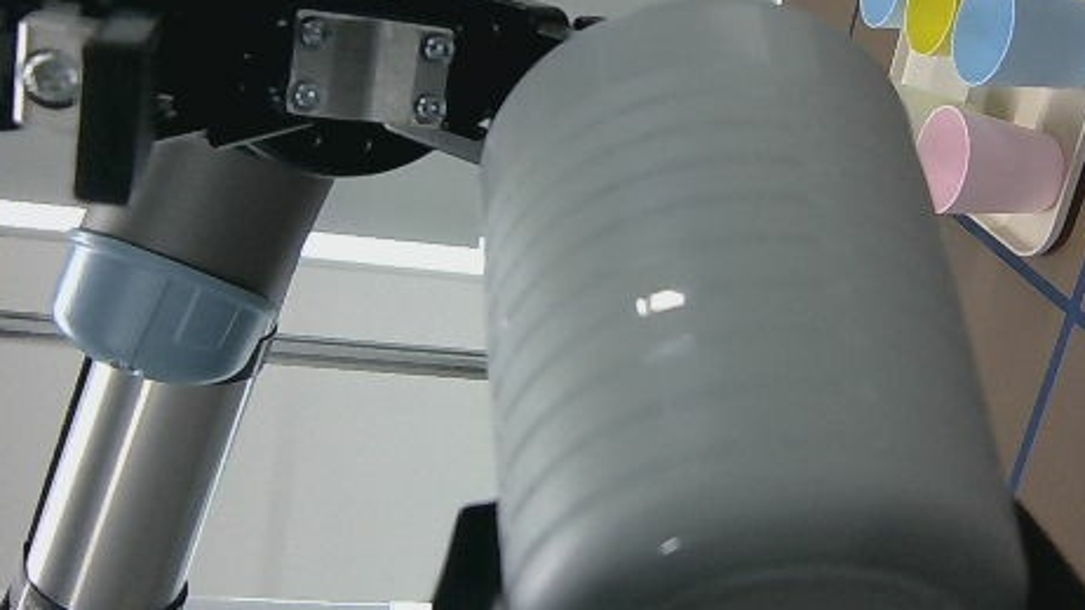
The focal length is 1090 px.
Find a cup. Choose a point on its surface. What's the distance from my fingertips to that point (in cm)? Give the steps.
Where the fingertips would meet: pixel (742, 554), depth ≈ 16.0 cm
Cup: pixel (989, 163), depth ≈ 72.9 cm
Ahead = object depth - fingertip depth = 72.9 - 16.0 = 56.9 cm
Right of the fingertips ≈ 20.7 cm
Down from the fingertips ≈ -5.7 cm
Straight-line distance = √(ahead² + right² + down²) = √(56.9² + 20.7² + (-5.7)²) = 60.8 cm
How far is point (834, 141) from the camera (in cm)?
13.2
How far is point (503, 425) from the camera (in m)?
0.132
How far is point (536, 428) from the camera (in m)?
0.124
